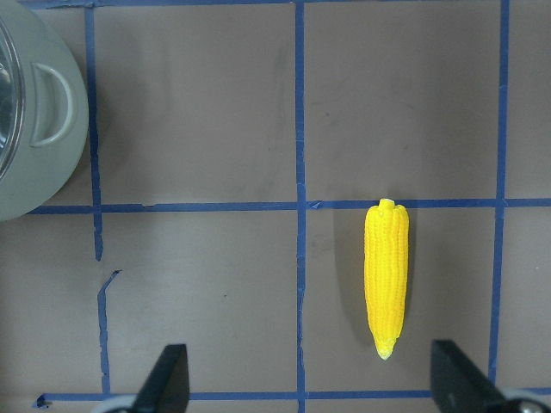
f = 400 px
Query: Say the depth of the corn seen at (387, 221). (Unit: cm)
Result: 43.0 centimeters.
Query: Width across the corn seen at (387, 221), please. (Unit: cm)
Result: 4.5 centimeters.
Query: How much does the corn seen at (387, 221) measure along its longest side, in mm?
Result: 187 millimeters.
